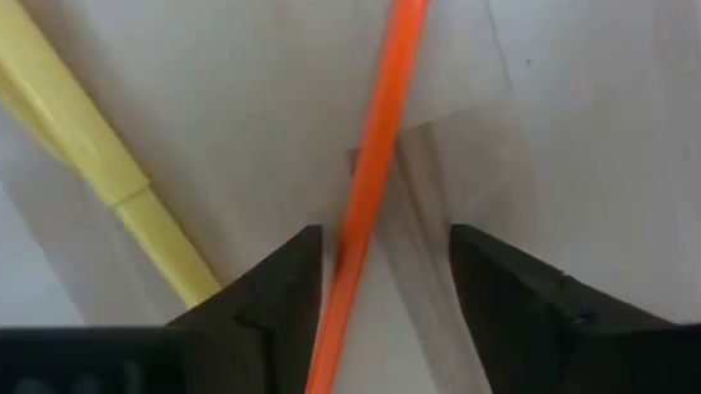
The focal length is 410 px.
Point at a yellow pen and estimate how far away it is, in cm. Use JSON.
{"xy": [27, 77], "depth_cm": 8.8}
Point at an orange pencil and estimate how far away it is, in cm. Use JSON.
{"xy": [370, 191], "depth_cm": 9.8}
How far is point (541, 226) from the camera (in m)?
0.100
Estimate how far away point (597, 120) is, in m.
0.093
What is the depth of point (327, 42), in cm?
9.1
